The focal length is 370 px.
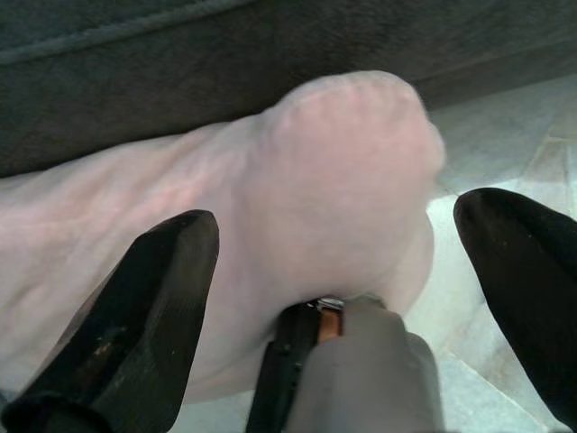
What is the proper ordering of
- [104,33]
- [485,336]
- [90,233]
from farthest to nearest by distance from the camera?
[485,336], [90,233], [104,33]

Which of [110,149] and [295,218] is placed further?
[110,149]

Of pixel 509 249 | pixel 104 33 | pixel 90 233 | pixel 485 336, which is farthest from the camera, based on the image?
pixel 485 336

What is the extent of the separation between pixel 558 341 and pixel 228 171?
141 millimetres

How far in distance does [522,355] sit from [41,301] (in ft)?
0.717

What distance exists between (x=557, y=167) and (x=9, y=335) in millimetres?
551

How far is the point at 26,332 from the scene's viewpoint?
0.202 meters

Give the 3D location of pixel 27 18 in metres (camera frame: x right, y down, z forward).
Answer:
(-0.090, -0.066, 0.125)

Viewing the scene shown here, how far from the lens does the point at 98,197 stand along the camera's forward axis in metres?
0.191

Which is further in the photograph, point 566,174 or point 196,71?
point 566,174

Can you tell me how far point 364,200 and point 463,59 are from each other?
0.410 ft

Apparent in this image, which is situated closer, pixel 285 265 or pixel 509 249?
pixel 509 249

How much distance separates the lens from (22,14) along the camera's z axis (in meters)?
0.124

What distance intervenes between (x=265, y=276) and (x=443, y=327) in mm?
354

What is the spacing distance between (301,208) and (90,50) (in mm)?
104

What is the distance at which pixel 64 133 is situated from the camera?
188 millimetres

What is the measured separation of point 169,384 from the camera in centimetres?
6.6

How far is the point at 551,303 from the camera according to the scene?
0.066m

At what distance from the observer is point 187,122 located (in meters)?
0.204

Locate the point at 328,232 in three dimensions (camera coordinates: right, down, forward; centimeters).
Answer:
(1.7, 0.9, 15.4)

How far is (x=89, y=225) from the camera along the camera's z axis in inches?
7.39

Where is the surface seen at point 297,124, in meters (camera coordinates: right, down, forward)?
(0.004, -0.034, 0.146)

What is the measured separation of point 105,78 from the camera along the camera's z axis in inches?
6.21
